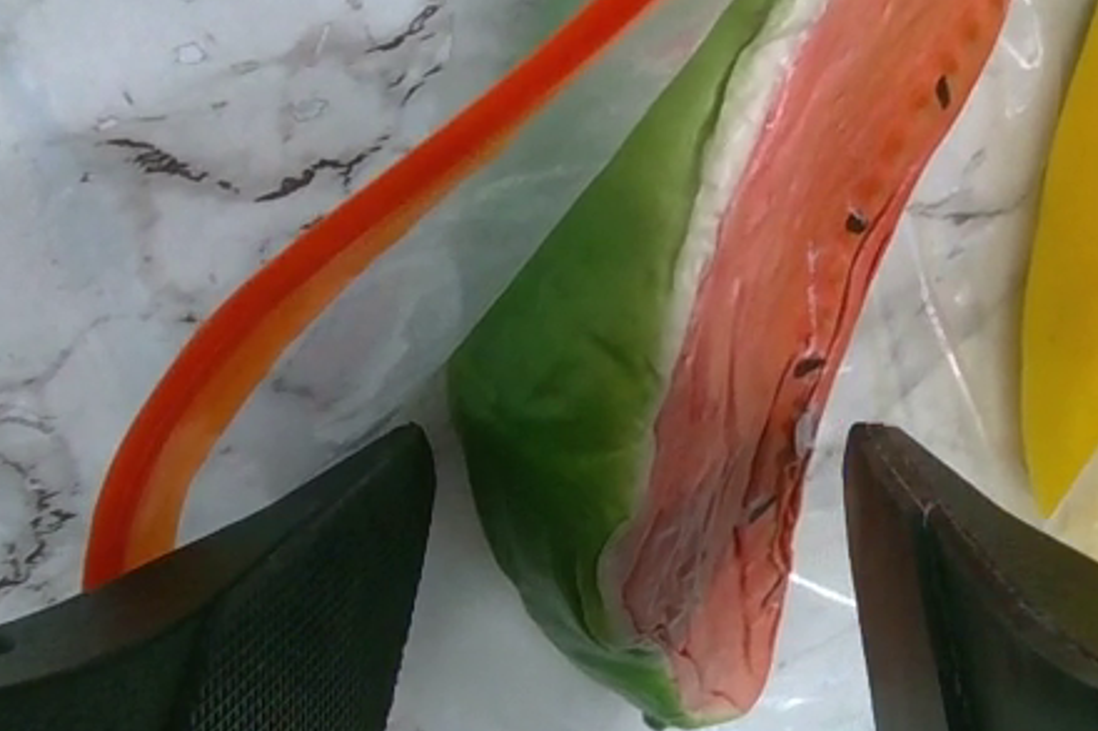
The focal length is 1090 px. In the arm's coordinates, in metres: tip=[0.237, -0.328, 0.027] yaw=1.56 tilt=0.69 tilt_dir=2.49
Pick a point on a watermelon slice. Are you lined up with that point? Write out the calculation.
Watermelon slice: pixel (645, 363)
Where the gripper would land if lowered straight down: (636, 447)
Gap right in the image ≈ -0.006 m
Gap up in the image ≈ 0.020 m
Image right, in the arm's axes = (cos(yaw), sin(yaw)) = (cos(1.56), sin(1.56)) = (0.011, 1.000)
Image up, in the arm's axes = (-sin(yaw), cos(yaw)) = (-1.000, 0.011)
Move = gap right × image right + gap up × image up = -0.006 × (0.011, 1.000) + 0.020 × (-1.000, 0.011) = (-0.020, -0.006) m
New position = tip + move = (0.237, -0.328) + (-0.020, -0.006) = (0.217, -0.334) m
Distance to move = √((-0.020)² + (-0.006)²) = 0.021 m
Lined up (within 0.02 m)? 0.021 ≥ 0.02, so no
